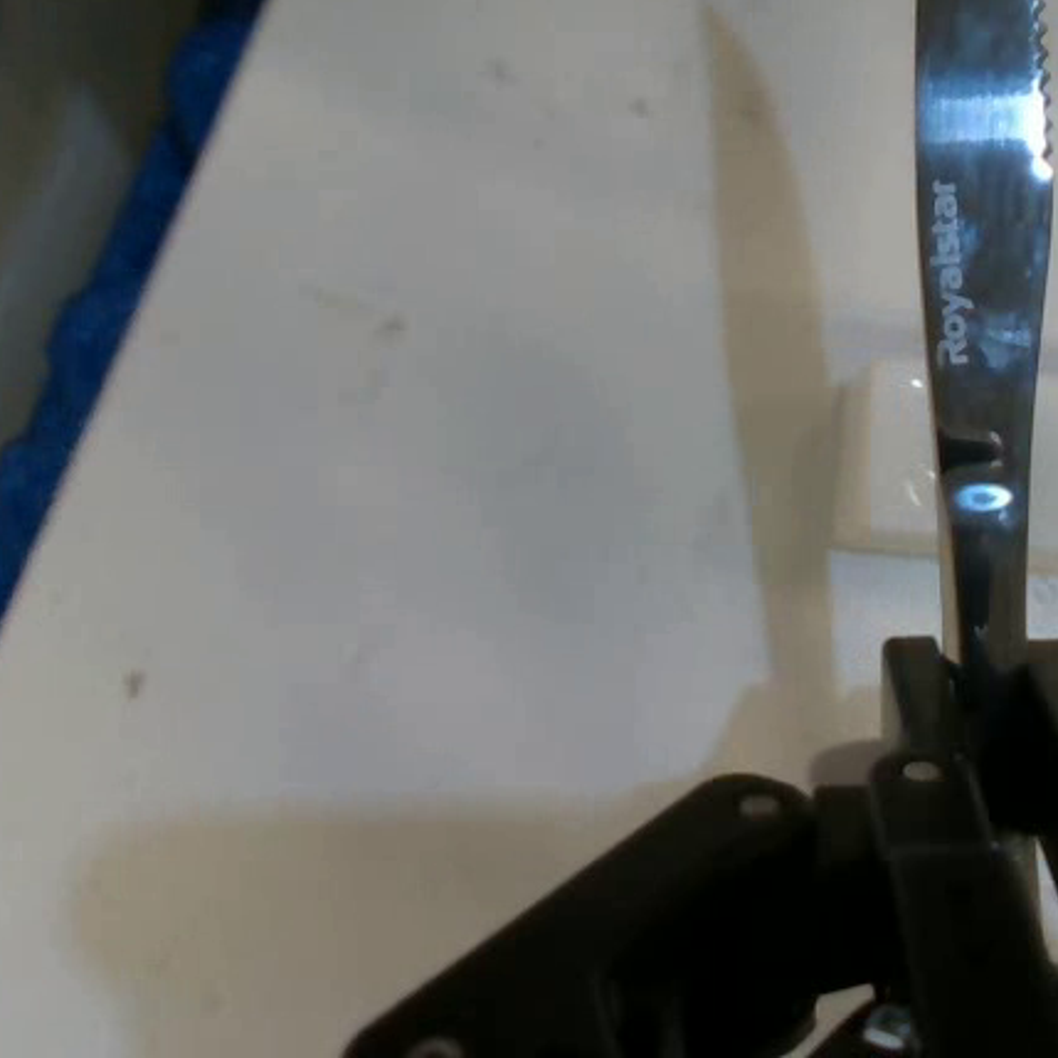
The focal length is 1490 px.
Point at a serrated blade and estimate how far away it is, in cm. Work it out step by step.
Position in the image: (985, 176)
Edge pixels: (924, 276), (1045, 274)
Size in pixels = sqrt((1045 - 924)**2 + (276 - 274)**2) = 121 px
Actual size ~ 1.3 cm
Depth = focal length * actual size / size in pixels = 1490 * 1.3 / 121 = 16.0 cm
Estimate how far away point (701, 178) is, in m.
0.279
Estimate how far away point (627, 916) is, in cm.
11.6
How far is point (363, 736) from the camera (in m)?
0.260
